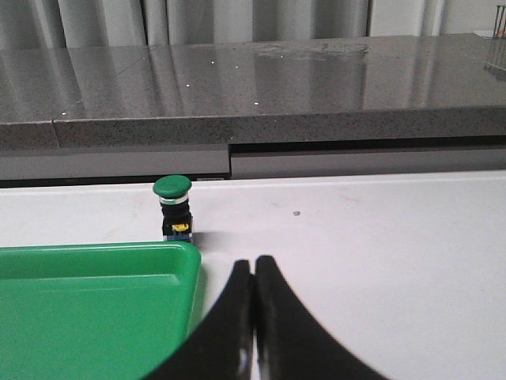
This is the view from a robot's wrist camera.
Relative to the green tray at pixel (x=96, y=255), is the camera's pointing error a rightward one?
Yes.
Swinging the camera left or right: which one points it more at the green tray at pixel (x=96, y=255)?
Left.
If the green button at pixel (x=173, y=207) is the target, which direction of camera turn would worsen the aim, left or right?
Right.
